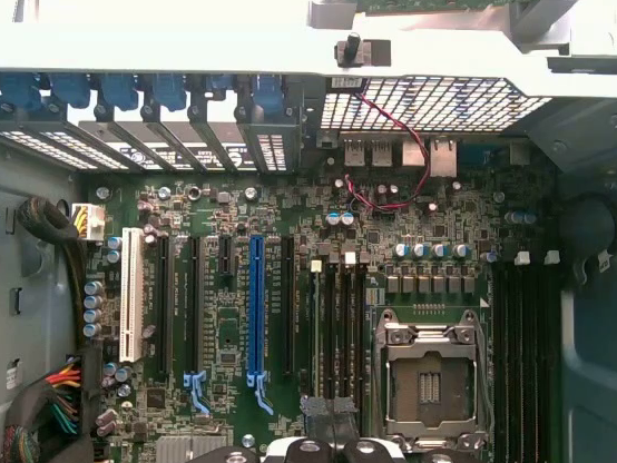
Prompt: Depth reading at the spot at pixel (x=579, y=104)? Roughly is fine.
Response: about 207 mm

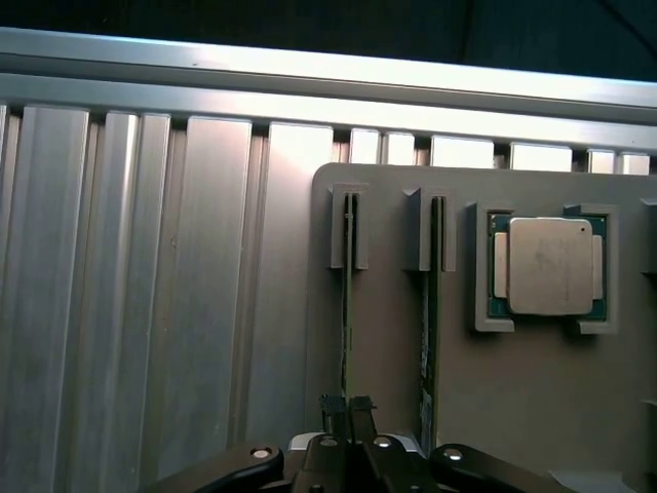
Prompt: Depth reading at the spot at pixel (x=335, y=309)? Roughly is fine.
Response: about 189 mm

